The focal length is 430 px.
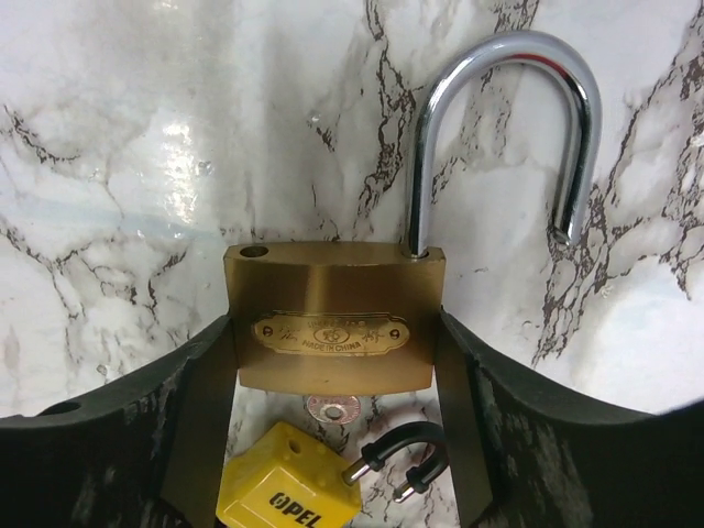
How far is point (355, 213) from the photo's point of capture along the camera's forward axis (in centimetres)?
13.5

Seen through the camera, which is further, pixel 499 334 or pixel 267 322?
pixel 499 334

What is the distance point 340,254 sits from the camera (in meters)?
0.130

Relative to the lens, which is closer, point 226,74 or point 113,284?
point 226,74

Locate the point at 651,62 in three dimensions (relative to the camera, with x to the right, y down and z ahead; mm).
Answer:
(82, -56, 117)

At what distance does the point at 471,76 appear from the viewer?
0.118 meters

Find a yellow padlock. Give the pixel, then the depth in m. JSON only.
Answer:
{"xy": [288, 493], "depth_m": 0.156}

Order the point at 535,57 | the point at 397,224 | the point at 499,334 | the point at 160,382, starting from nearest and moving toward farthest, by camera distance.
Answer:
1. the point at 160,382
2. the point at 535,57
3. the point at 397,224
4. the point at 499,334

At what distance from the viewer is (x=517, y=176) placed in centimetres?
13.1

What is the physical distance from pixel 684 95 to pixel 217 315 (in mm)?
159

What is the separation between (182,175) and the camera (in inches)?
5.06

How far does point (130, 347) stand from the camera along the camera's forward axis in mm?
156

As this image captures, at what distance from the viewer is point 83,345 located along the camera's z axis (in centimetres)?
15.6

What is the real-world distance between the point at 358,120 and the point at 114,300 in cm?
10.2

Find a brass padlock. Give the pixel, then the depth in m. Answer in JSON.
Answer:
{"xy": [331, 314], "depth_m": 0.129}

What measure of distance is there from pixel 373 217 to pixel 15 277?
0.121 metres

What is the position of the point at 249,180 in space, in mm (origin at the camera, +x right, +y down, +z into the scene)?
(-32, -26, 130)

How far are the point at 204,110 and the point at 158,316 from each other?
2.88 inches

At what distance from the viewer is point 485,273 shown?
146 mm
